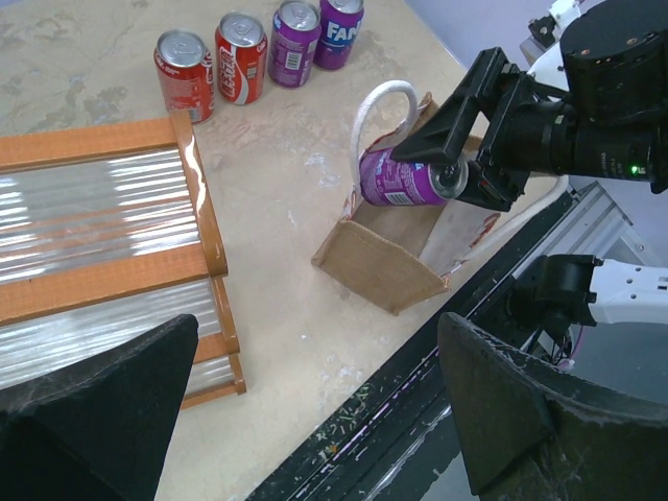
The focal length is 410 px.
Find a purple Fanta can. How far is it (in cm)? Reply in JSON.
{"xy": [390, 183], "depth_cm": 40.5}
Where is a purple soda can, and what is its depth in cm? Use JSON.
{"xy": [295, 36], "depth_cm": 52.1}
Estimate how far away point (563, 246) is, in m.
0.67
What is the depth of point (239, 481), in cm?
46.3
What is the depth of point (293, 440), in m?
0.49
